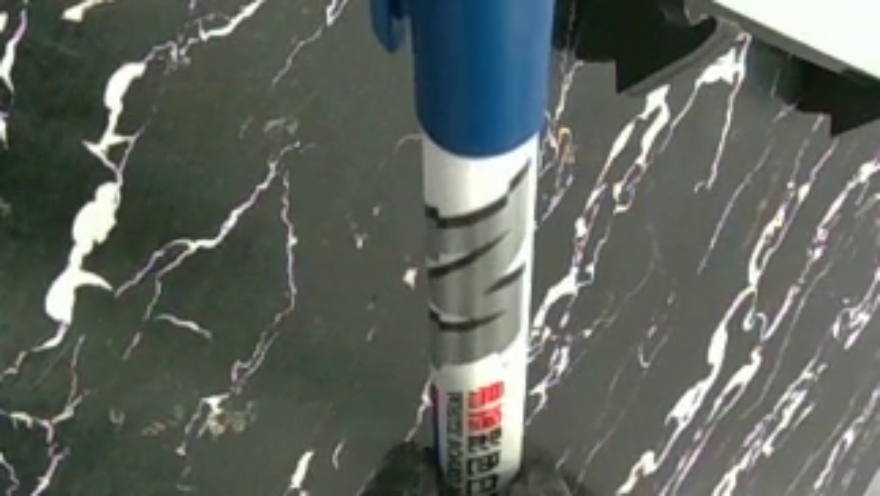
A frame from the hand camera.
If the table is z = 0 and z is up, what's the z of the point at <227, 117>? about 0.000 m
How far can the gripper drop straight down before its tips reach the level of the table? about 0.104 m
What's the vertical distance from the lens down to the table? about 0.173 m
